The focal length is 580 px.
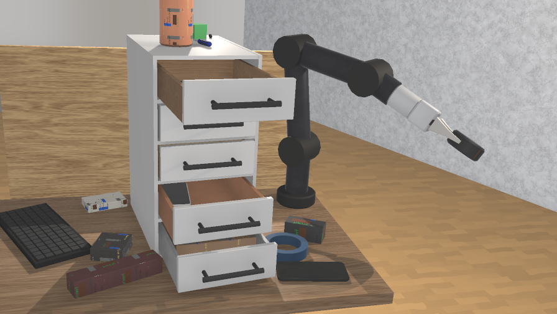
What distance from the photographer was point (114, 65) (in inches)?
69.15

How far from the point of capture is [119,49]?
1.75m

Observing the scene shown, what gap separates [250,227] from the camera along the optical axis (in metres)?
1.16

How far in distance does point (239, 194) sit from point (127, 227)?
299 mm

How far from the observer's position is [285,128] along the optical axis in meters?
1.97

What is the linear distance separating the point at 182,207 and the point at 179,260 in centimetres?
10.2

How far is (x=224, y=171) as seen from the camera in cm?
127.3

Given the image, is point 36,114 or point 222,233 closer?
point 222,233

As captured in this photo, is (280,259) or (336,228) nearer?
(280,259)

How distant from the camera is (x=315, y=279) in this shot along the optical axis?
123.3cm

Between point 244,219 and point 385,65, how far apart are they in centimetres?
53.0

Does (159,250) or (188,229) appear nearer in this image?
(188,229)

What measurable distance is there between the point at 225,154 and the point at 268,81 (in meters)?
0.28

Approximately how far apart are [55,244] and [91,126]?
1.930ft

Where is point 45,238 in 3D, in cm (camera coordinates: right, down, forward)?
(-53.2, 18.5, 131.3)

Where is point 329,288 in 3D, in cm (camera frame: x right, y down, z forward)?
(10.7, 27.7, 121.2)

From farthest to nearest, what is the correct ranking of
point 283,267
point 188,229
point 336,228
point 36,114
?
point 36,114 > point 336,228 > point 283,267 > point 188,229

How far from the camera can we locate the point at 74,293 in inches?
44.04

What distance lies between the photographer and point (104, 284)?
115.2 centimetres

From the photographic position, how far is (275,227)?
1.48 meters

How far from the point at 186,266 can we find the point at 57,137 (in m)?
0.87

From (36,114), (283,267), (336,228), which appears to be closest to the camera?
(283,267)

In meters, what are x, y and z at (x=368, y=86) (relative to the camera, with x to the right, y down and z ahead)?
(0.215, -0.169, 1.375)
